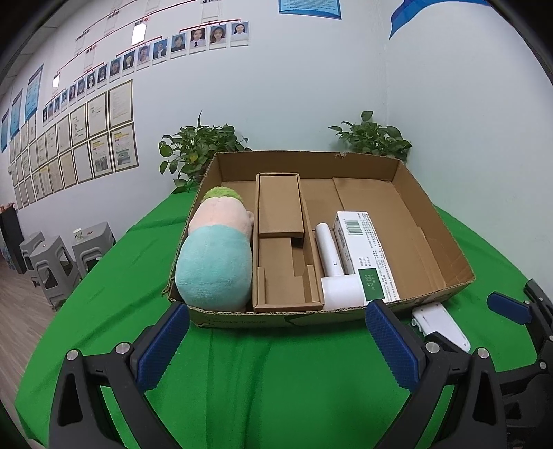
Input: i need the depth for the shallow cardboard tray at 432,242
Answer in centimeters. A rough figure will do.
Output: About 35 centimeters.
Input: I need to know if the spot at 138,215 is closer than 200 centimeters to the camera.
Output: yes
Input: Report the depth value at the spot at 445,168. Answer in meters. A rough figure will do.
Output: Roughly 0.66 meters from the viewpoint.
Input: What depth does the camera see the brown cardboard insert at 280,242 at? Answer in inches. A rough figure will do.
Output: The camera is 13 inches from the brown cardboard insert at 280,242.
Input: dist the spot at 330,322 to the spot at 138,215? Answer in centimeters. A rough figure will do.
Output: It comes to 158 centimeters.
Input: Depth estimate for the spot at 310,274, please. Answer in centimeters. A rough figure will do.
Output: Approximately 26 centimeters.
